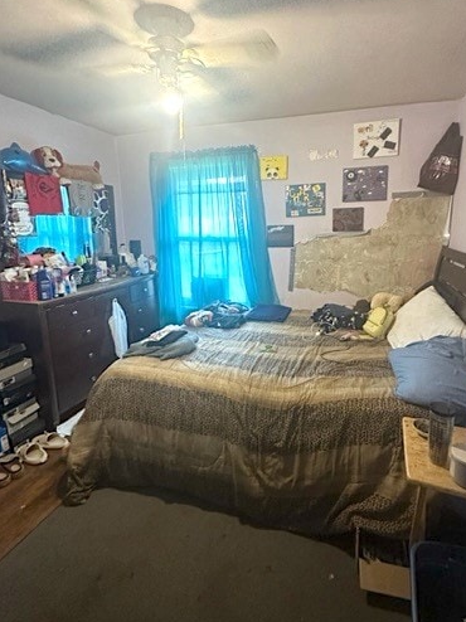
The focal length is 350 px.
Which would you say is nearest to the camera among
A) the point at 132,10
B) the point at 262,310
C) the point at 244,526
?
the point at 132,10

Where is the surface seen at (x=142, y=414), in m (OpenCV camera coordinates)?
(-0.46, 0.53, 1.94)

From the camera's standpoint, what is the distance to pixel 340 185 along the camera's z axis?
308cm

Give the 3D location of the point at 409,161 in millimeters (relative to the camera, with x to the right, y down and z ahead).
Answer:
(1526, -1285, 2834)

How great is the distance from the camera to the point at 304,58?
1906mm

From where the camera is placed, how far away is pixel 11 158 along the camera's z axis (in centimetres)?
266

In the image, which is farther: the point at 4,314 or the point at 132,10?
the point at 4,314

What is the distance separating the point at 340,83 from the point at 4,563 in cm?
326

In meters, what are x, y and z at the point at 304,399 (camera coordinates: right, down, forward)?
(0.35, 0.42, 1.71)

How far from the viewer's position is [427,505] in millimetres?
1464

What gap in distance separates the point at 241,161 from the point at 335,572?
10.2 ft

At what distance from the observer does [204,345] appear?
95.3 inches

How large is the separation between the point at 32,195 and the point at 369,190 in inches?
110

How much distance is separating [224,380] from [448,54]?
2239mm

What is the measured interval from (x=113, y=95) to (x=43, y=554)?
110 inches

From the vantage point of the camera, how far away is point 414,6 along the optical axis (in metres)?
1.39

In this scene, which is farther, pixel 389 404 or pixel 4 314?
pixel 4 314

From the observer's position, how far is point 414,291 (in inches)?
118

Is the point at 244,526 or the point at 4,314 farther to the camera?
the point at 4,314

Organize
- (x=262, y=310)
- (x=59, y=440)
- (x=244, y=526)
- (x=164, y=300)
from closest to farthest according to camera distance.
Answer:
1. (x=244, y=526)
2. (x=59, y=440)
3. (x=262, y=310)
4. (x=164, y=300)

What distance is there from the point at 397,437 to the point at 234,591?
0.91m

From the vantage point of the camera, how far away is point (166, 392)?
191 centimetres

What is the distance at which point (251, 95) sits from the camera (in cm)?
252
